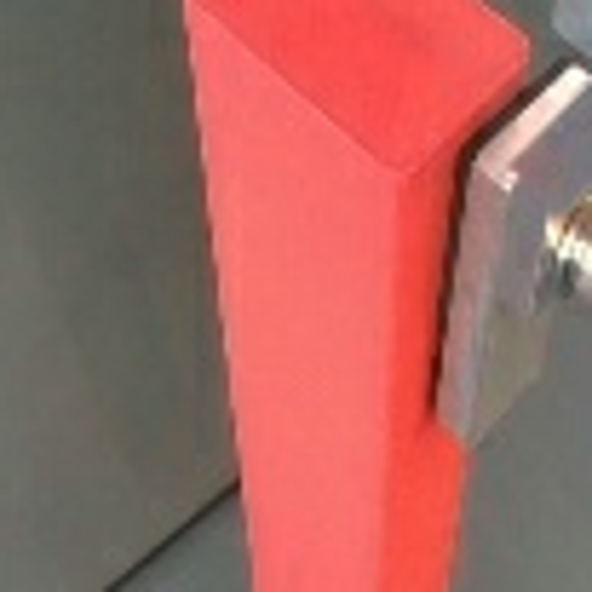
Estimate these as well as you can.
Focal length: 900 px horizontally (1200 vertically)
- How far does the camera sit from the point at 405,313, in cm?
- about 12.7 cm
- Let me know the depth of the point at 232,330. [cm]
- about 16.8 cm
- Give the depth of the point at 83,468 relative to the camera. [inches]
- about 12.6 in
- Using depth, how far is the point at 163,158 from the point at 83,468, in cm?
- about 8.8 cm
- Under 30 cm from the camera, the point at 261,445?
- yes
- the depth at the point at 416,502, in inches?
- about 6.3 in
